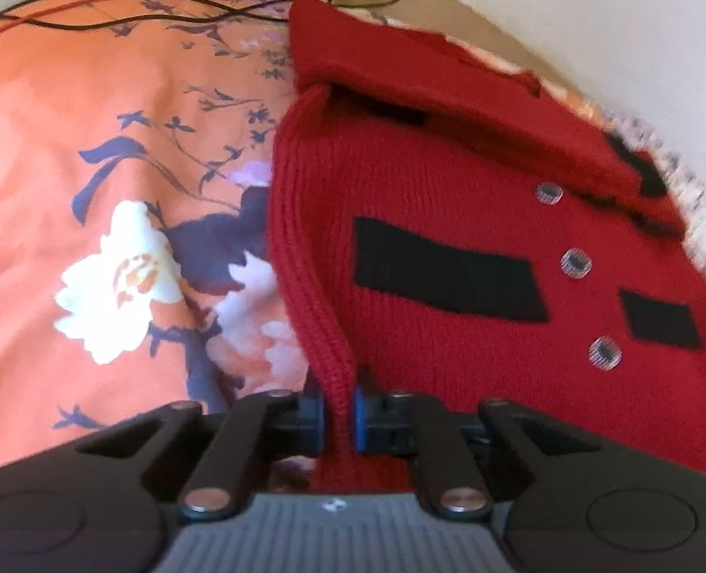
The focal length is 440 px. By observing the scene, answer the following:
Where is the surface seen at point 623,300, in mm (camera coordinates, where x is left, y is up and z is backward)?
(-202, -12, -283)

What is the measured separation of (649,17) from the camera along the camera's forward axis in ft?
1.52

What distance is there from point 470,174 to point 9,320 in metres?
0.29

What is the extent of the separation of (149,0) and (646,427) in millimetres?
513

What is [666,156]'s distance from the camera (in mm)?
517

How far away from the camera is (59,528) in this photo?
4.6 cm

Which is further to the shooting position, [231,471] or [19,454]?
[19,454]

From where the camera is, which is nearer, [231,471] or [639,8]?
[231,471]

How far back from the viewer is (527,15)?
0.61m

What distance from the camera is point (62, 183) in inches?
7.27

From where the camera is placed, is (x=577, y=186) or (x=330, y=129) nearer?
(x=330, y=129)

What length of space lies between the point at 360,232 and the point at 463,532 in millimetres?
182

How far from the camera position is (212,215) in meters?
0.21

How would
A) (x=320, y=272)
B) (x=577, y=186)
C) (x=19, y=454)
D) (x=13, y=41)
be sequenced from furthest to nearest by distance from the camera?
(x=577, y=186), (x=13, y=41), (x=320, y=272), (x=19, y=454)

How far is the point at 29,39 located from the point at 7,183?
0.539ft

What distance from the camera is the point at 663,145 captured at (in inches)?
20.79

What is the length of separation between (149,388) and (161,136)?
0.463ft

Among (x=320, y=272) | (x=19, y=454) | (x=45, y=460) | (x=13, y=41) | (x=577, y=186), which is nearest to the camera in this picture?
(x=45, y=460)

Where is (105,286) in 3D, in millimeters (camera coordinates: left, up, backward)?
(103, -1, -162)

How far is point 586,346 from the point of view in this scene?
24.0 cm

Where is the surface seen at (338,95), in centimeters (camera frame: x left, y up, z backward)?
(0.9, 13.1, -28.1)

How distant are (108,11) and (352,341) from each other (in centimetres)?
34.3

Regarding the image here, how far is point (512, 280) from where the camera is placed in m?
0.25
